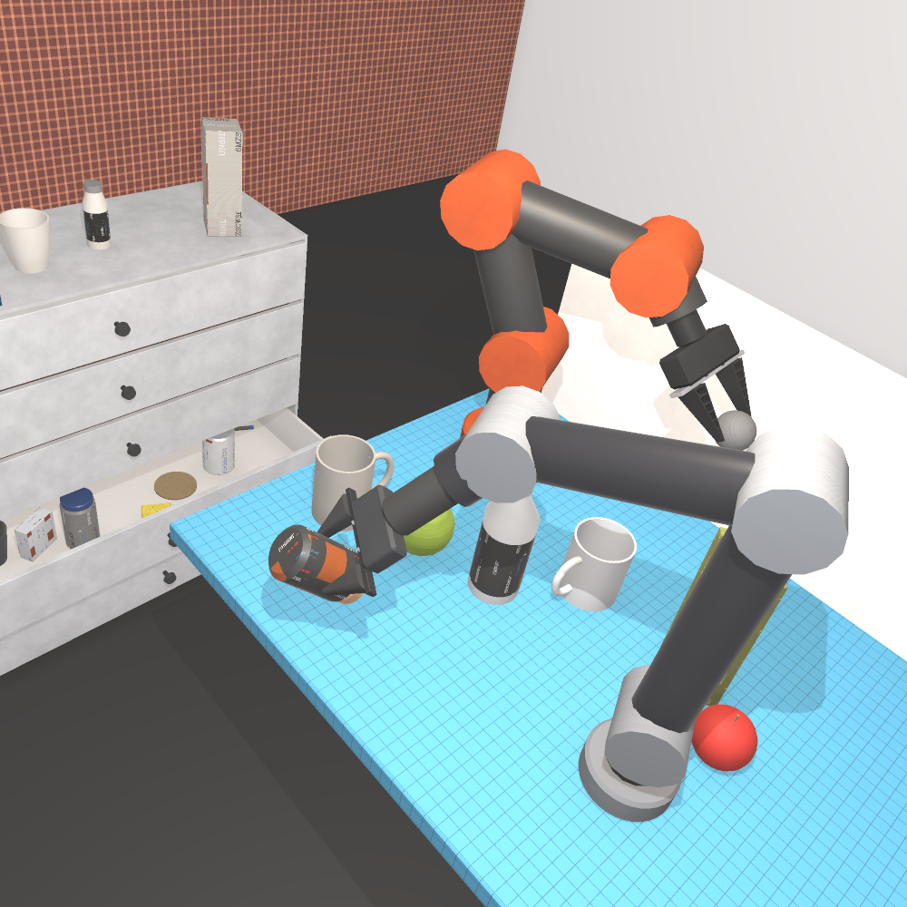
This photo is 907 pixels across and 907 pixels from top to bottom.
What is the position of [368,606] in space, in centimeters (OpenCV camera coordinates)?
(-10.4, 18.7, 104.6)

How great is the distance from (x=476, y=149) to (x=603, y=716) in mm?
3625

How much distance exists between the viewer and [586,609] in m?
1.097

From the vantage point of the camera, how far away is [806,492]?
1.981 feet

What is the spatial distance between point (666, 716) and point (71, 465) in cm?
130.2

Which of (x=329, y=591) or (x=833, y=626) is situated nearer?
(x=329, y=591)

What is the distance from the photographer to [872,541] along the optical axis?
1212 mm

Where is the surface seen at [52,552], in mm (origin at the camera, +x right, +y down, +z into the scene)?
(-828, 205, 1760)

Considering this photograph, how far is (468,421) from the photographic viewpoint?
1313mm

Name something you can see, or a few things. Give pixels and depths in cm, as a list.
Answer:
- mug (592, 573): 105.7 cm
- jar (311, 561): 86.2 cm

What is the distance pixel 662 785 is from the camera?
2.752 ft

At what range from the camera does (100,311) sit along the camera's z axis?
152.5cm

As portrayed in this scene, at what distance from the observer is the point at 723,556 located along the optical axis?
69.4 cm

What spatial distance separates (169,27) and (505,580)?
2490mm

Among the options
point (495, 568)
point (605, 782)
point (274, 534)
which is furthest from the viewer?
point (274, 534)

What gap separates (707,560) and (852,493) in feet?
1.260

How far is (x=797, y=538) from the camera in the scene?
62.7 cm

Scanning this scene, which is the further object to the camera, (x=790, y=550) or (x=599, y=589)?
(x=599, y=589)
